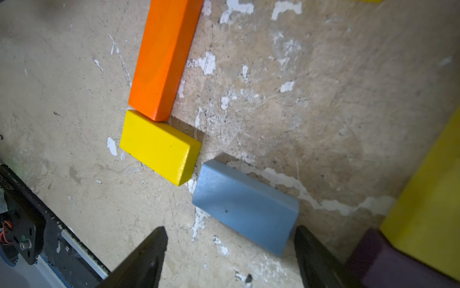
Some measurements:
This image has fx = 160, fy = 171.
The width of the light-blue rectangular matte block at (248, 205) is 3.1 centimetres.
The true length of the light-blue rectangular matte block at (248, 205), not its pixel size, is 6.0 centimetres.
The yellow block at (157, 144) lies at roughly 11.2 centimetres from the camera.
